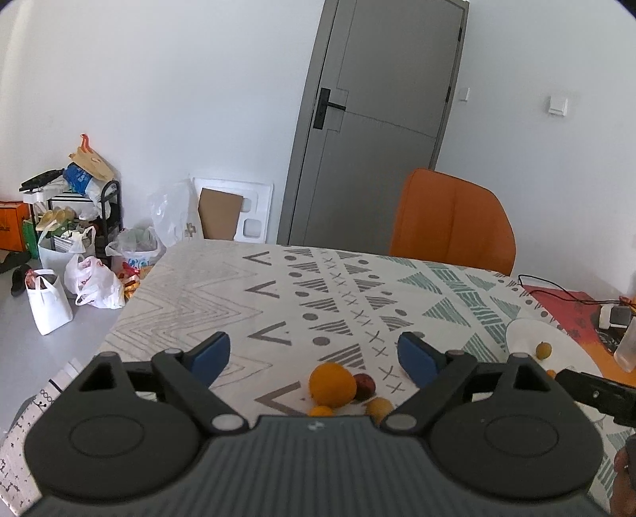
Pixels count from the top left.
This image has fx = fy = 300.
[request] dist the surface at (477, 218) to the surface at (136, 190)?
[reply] 171 centimeters
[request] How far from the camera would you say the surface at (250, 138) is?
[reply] 147 centimeters
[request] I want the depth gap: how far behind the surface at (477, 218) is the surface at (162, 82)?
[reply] 39 centimeters
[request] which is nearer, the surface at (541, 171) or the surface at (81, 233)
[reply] The surface at (541, 171)
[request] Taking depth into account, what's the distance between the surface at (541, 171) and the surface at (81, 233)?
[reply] 211 centimeters
